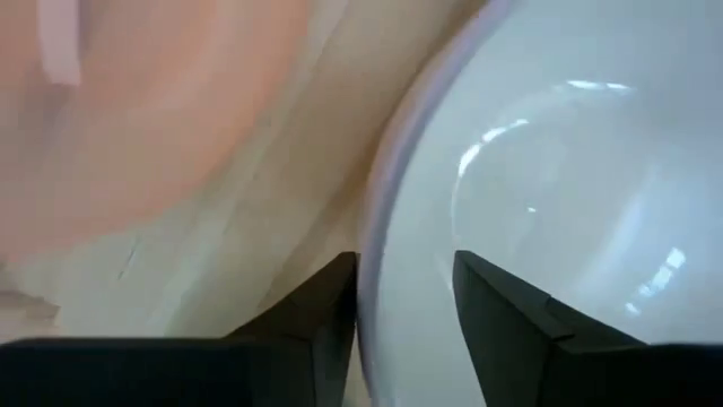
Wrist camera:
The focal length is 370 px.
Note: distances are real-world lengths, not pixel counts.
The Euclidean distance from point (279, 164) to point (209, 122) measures 4 cm.
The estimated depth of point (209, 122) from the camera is 16 cm.
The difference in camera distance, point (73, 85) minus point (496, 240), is -4 cm.
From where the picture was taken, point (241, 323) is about 19 cm away.
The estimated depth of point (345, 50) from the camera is 16 cm.
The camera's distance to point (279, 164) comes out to 17 cm.
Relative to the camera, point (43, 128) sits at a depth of 15 cm.
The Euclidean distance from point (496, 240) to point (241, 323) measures 14 cm.
